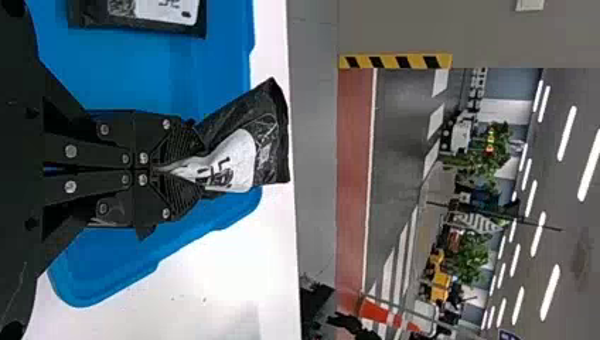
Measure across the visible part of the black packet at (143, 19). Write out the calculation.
Real size ≈ 13.3 cm
Opposite edges: (68, 19), (205, 19)
Apparent size = 205 - 68 = 137 px
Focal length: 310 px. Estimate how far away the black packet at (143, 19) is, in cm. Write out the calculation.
Depth = focal length * real size / apparent size = 310 * 13.3 / 137 = 30.1 cm
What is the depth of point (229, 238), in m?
0.488
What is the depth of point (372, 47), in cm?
218.3
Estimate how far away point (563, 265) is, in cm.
557.6
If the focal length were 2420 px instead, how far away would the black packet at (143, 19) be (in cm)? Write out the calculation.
Depth = focal length * real size / apparent size = 2420 * 13.3 / 137 = 234.9 cm
